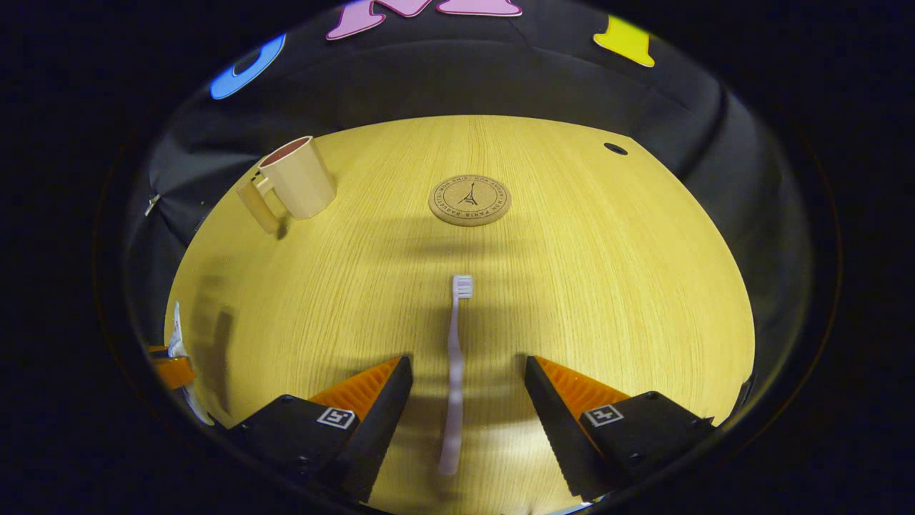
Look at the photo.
what is distance of the coaster to the camera
A) 908 millimeters
B) 134 millimeters
C) 479 millimeters
D) 253 millimeters
=> D) 253 millimeters
What distance separates the cup from the camera?
A) 88 millimeters
B) 412 millimeters
C) 41 millimeters
D) 191 millimeters
=> D) 191 millimeters
Estimate, in the real 3D scene, the distance from the cup at column 290, row 174 to the coaster at column 472, row 199.
A) 220 millimeters
B) 131 millimeters
=> A) 220 millimeters
will need to grip the coaster, how wide is it
A) 94 millimeters
B) 47 millimeters
=> A) 94 millimeters
